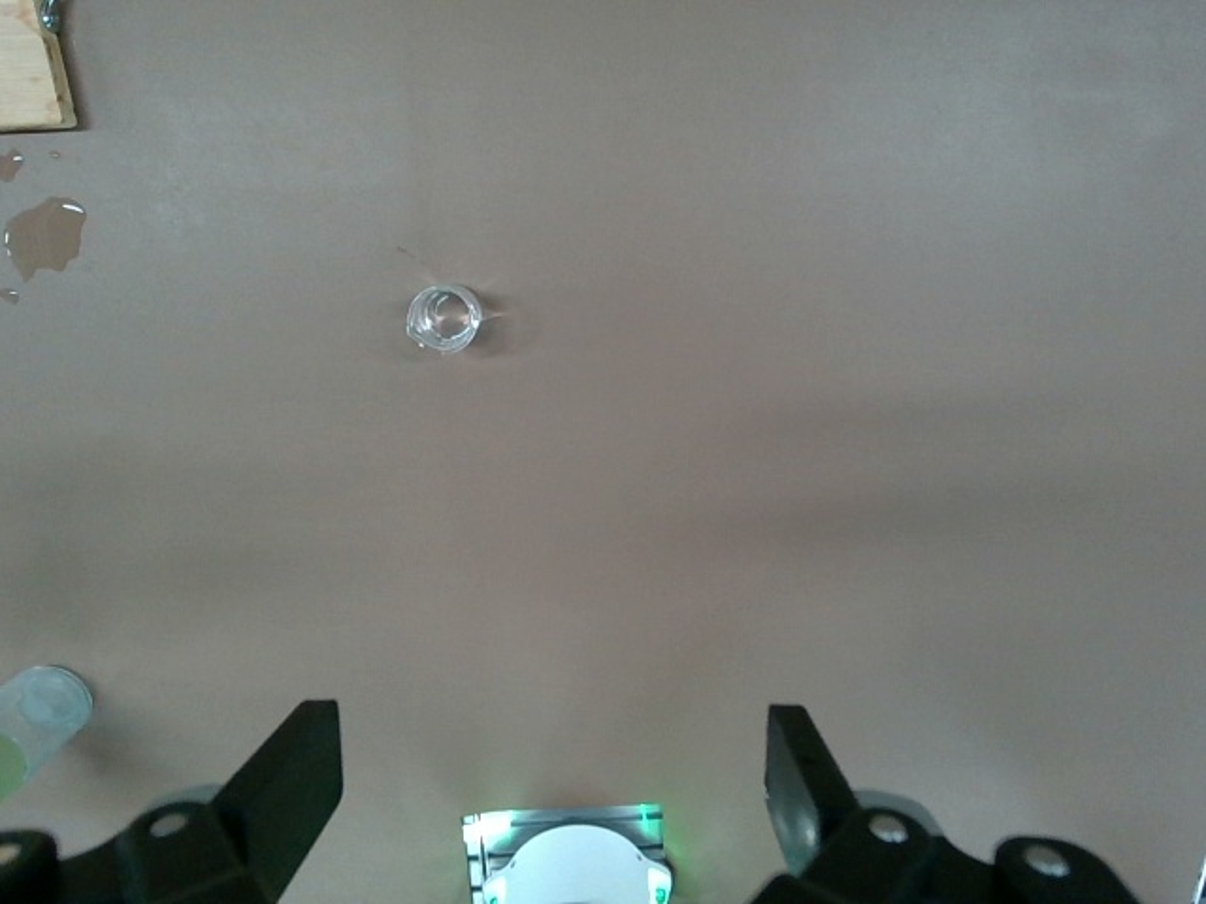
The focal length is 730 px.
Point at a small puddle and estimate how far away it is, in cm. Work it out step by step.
Pixel: (44, 236)
Endpoints: (10, 257), (86, 219)
Size in pixels = √((86 - 10)² + (257 - 219)²) = 85 px
True size ≈ 6.7 cm
Depth = focal length × true size / size in pixels = 730 × 6.7 / 85 = 57.5 cm
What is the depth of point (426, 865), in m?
0.73
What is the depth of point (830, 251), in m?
0.58
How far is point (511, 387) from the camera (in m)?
0.60
